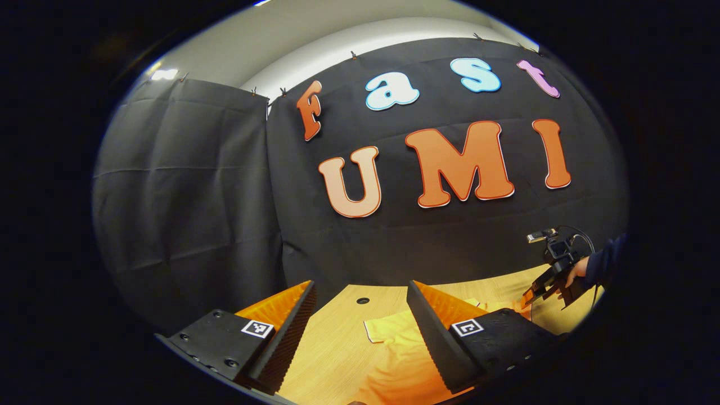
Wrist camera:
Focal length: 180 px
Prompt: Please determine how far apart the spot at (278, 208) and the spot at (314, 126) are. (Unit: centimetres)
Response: Close to 54.4 cm.

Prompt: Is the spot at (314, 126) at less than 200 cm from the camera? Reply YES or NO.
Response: YES.

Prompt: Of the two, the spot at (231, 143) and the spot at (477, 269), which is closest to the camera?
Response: Should be the spot at (477, 269).

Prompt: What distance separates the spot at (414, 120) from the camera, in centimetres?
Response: It's roughly 60.7 cm from the lens.

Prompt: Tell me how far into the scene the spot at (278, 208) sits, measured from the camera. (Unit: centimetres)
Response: It's roughly 90.4 cm from the lens.

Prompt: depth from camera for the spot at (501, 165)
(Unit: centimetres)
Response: Roughly 48.6 cm from the viewpoint.

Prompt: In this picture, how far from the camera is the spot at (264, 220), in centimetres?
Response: About 82.2 cm.

